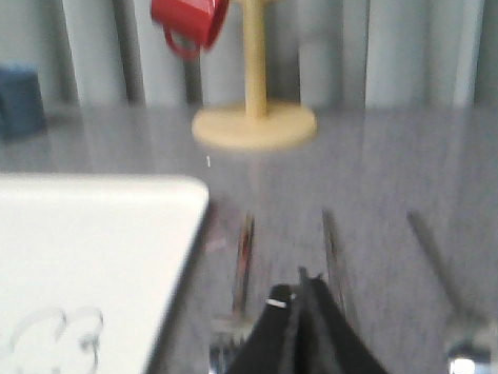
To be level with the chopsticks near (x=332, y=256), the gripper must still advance 0.227 metres.
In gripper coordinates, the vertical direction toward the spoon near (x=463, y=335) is down.
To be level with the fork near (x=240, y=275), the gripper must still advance 0.205 metres.
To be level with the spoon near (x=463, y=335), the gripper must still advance 0.147 metres.
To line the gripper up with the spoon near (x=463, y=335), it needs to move 0.093 metres right.
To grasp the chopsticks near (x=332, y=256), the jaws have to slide right.
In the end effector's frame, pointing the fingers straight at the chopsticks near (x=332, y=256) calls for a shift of 0.024 metres right and 0.108 metres down.
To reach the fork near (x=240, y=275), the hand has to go left.
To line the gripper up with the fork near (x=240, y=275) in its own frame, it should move 0.039 metres left and 0.110 metres down.
